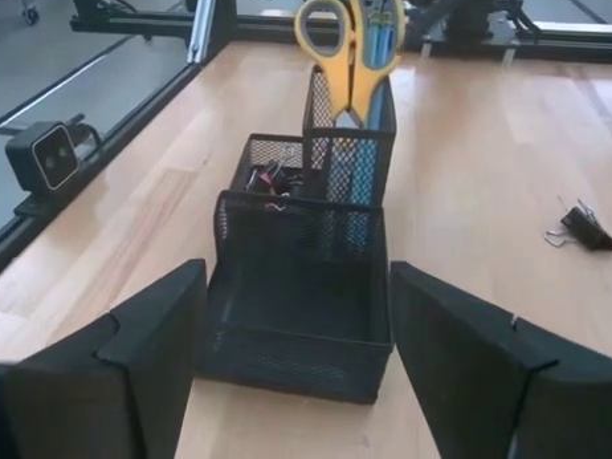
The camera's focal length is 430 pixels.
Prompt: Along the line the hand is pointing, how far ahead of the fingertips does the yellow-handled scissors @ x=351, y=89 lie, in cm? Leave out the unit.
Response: 21.6

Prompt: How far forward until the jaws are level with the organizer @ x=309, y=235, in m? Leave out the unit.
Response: 0.164

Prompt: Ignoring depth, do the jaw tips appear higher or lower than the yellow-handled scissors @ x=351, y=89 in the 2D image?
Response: lower

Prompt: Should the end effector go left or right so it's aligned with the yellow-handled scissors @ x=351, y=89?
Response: right

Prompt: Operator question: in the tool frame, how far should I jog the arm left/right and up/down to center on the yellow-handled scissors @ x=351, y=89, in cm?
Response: right by 5.3; up by 3.7

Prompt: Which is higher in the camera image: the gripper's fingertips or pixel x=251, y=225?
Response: pixel x=251, y=225

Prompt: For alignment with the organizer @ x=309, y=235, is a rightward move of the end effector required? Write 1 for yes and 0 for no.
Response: 1

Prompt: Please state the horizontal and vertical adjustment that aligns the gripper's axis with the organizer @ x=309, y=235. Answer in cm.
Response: right by 2.2; down by 5.0

